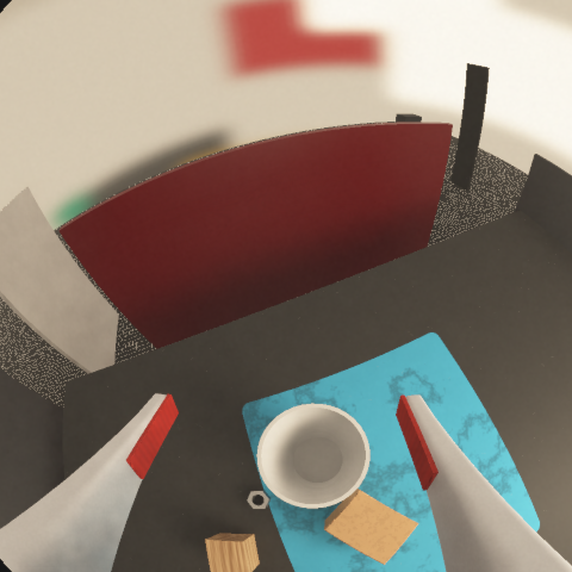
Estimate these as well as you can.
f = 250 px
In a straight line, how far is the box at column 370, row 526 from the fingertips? Roughly 6.7in.
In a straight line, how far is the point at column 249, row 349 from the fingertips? Roughly 9.5in.
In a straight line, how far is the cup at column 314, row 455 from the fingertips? Roughly 7.4in.
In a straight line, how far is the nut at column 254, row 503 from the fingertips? Roughly 7.9in.
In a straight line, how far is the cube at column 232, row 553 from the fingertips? Roughly 7.9in.
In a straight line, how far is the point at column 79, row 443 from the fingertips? Roughly 15.2in.
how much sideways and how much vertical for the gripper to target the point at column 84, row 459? 11.6in left, then 8.9in down.
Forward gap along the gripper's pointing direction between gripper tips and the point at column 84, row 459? Roughly 2.0in.
